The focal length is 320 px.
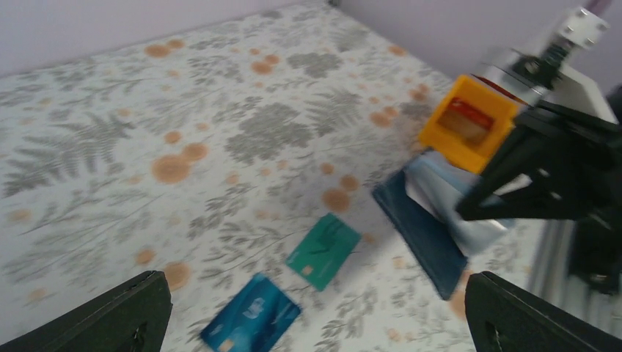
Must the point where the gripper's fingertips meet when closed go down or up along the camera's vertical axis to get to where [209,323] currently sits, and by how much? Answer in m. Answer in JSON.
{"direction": "down", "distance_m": 0.109}

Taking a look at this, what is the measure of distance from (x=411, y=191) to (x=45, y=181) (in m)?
0.393

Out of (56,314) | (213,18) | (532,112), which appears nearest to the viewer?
(532,112)

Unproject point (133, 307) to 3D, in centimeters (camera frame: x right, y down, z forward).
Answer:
(-4.4, 3.3, 7.8)

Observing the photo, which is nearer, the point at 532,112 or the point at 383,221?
the point at 532,112

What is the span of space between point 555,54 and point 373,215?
288mm

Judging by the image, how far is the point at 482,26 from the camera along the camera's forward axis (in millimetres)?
718

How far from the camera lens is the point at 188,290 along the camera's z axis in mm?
318

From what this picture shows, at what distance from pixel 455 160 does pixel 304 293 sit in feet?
1.107

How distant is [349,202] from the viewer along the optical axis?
44.2 cm

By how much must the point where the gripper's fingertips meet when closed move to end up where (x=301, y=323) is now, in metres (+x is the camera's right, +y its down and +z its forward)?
(-0.013, 0.118, 0.231)

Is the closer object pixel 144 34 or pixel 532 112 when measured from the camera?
pixel 532 112

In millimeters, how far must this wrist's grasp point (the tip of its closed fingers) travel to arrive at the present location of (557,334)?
57

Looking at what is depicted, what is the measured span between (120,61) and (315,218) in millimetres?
403

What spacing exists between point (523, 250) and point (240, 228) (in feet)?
1.350

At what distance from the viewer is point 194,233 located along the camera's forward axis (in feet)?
1.174

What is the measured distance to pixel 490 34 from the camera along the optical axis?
0.716 meters

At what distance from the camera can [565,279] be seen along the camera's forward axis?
449mm

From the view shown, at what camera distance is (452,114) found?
594 mm

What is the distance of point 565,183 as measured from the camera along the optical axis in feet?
0.699

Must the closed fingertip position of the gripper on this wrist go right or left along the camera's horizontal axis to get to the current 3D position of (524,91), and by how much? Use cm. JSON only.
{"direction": "right", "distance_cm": 13.4}

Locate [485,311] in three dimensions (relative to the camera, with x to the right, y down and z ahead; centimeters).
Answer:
(4.7, 3.6, 8.4)

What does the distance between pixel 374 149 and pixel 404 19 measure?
1.576 feet

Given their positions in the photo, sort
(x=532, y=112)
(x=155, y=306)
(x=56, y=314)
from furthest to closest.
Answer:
(x=56, y=314), (x=532, y=112), (x=155, y=306)

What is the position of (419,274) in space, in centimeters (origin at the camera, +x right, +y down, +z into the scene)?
(13.5, 12.5, 39.7)

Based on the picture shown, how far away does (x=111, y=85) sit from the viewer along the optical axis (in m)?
0.468

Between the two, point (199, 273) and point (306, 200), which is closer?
point (199, 273)
